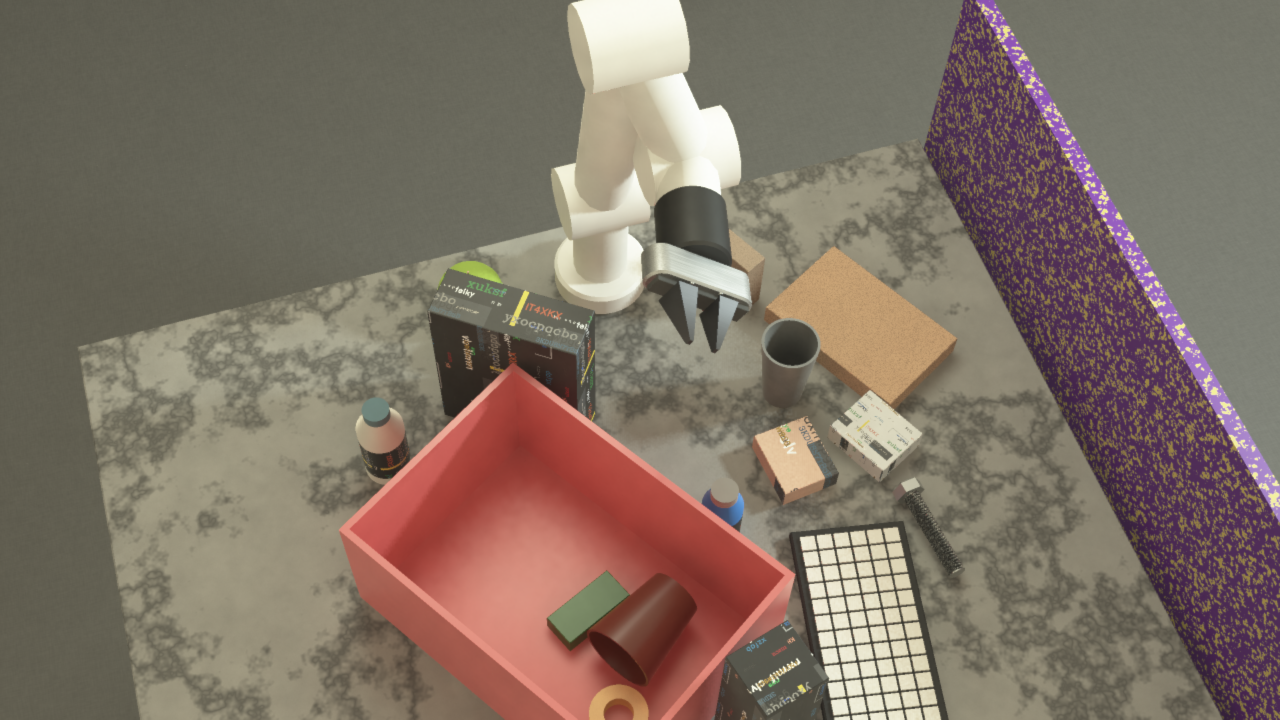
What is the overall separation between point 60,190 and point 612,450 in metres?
1.678

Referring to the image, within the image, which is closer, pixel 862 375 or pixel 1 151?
pixel 862 375

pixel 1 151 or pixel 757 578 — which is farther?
pixel 1 151

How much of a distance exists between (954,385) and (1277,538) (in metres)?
0.461

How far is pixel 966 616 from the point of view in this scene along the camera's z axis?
5.797 feet

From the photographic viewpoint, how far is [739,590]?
1.712 m

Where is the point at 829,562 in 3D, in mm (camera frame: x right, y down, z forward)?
(209, 224, 1779)

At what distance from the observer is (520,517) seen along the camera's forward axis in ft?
5.956

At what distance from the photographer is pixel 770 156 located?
302.0 cm

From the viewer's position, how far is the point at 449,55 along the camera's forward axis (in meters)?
3.135

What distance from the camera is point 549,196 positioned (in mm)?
2961

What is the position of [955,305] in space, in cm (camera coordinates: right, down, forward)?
(38.8, -6.7, 198.1)

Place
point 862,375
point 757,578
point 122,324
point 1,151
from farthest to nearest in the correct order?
point 1,151 > point 122,324 > point 862,375 > point 757,578

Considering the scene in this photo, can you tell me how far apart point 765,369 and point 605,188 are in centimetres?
28.3

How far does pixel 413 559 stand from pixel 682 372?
391 millimetres

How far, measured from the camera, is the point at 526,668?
1722 mm

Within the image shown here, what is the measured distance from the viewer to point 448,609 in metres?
1.756

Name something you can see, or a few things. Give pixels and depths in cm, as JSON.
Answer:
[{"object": "cup", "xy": [643, 628], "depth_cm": 166.5}, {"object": "box", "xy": [874, 435], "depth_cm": 184.9}]
